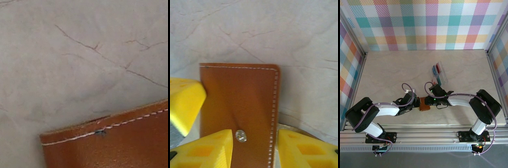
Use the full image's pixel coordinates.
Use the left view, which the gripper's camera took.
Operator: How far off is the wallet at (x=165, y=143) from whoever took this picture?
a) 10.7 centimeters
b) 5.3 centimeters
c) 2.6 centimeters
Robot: a
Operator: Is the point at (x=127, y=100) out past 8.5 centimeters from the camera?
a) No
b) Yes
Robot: b
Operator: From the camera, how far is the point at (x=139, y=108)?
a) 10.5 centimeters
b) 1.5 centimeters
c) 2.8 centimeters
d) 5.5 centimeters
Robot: a
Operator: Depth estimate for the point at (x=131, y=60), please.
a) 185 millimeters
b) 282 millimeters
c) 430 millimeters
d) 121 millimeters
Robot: d
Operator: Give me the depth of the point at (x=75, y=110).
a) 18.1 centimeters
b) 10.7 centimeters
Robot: b
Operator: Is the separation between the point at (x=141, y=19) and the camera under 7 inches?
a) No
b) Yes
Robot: b
